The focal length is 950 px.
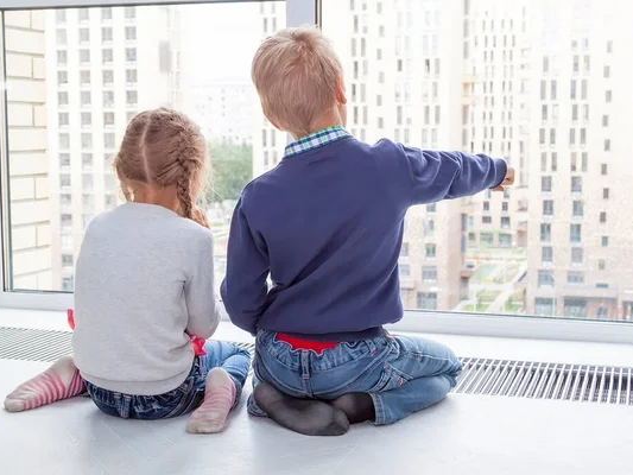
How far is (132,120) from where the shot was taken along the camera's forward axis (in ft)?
6.74

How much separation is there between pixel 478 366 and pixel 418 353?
41cm

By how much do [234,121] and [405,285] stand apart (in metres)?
0.76

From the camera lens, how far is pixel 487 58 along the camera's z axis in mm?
2722

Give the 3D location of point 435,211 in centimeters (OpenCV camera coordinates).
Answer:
(36, -8, 285)

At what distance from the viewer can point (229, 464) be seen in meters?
1.72

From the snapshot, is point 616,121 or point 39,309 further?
point 39,309

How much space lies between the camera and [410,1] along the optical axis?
2.80 meters

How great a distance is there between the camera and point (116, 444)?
1.84 m

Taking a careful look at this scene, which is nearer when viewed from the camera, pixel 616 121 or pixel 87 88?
pixel 616 121

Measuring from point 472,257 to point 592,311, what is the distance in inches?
14.7

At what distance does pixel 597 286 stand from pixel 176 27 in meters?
1.53

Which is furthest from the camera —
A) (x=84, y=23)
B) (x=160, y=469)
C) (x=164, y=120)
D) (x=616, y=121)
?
(x=84, y=23)

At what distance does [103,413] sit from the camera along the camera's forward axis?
2.04m

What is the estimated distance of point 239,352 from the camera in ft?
7.48

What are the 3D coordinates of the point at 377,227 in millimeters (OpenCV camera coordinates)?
(125, -21, 1957)

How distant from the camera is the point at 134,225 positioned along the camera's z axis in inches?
78.0

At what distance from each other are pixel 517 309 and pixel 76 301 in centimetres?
135

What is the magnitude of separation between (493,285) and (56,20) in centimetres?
169

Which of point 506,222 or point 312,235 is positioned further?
point 506,222

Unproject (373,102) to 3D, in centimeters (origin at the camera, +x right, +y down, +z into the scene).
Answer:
(17, -41, 286)

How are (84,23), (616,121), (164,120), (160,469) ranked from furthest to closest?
(84,23) → (616,121) → (164,120) → (160,469)

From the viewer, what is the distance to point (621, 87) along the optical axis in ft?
8.55
